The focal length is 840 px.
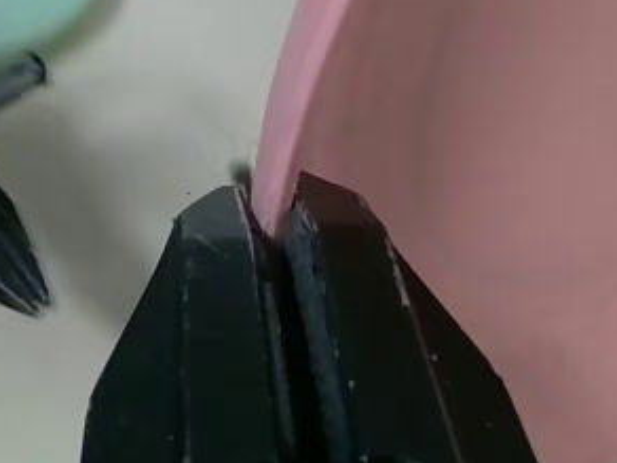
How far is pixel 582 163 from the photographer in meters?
0.141

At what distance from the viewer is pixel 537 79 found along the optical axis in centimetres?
12.2

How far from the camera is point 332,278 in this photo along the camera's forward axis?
7.3 cm

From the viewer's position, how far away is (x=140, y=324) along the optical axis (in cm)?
7.0

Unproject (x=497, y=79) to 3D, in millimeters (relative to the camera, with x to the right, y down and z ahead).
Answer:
(26, -21, 118)

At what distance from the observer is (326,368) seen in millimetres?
68

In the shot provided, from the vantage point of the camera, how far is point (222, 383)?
65 mm

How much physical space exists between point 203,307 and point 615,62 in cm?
8.5

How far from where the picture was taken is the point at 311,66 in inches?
2.88

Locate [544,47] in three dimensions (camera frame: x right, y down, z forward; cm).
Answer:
(3.2, -2.5, 11.9)

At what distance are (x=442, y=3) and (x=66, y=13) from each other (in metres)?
0.522

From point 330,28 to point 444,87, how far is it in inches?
1.82

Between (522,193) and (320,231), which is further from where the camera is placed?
(522,193)

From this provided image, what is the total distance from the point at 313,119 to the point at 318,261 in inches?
0.50

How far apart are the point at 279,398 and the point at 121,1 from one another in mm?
567

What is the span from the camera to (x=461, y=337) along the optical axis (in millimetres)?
72

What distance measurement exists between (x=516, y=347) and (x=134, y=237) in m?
0.270

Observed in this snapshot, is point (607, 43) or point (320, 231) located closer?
point (320, 231)

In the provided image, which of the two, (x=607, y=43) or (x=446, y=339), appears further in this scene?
(x=607, y=43)

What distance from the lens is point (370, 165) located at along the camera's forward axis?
0.366ft

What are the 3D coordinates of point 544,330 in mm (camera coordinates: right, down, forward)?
(41, 17, 159)
